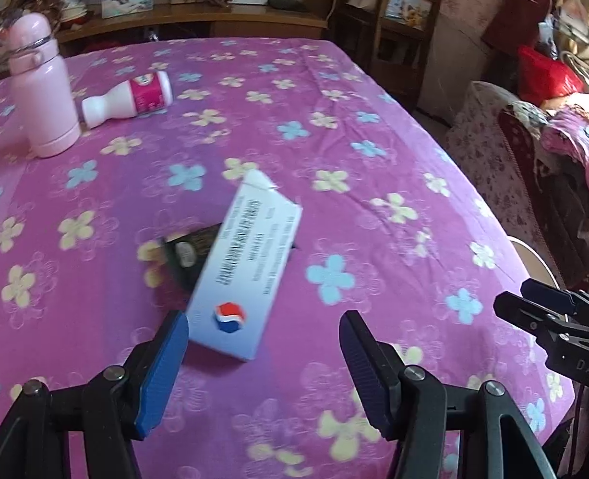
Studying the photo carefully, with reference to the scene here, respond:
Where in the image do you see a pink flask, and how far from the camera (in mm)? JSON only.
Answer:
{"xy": [41, 98], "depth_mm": 185}

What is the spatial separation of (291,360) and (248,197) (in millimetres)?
109

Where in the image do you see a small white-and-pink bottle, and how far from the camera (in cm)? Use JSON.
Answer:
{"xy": [130, 98], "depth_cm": 26.9}

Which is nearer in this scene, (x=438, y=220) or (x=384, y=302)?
(x=384, y=302)

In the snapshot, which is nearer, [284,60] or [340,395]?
[340,395]

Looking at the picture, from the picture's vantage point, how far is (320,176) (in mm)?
288

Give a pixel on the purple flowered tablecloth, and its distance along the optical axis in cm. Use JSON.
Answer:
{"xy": [358, 112], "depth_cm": 40.1}

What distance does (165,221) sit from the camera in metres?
0.218

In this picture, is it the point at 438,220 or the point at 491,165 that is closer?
the point at 438,220

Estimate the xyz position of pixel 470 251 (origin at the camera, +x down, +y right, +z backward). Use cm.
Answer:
(1.3, 18.7, -27.1)

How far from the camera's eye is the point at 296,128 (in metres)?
0.337

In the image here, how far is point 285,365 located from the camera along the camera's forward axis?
17.2 cm

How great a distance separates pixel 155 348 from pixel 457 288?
0.812ft

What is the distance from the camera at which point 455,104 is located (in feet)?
4.589

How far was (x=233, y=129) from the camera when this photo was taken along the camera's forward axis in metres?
0.311

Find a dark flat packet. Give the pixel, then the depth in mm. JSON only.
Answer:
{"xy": [190, 249], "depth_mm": 193}

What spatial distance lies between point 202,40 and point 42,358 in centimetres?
66.0

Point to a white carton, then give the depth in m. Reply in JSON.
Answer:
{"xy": [245, 271], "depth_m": 0.173}

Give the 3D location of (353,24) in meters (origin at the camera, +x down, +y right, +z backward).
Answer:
(-1.068, 0.327, -1.170)

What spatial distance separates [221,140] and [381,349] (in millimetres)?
271

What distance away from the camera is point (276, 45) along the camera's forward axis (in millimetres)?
562

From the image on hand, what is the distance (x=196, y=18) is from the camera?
3.129 feet
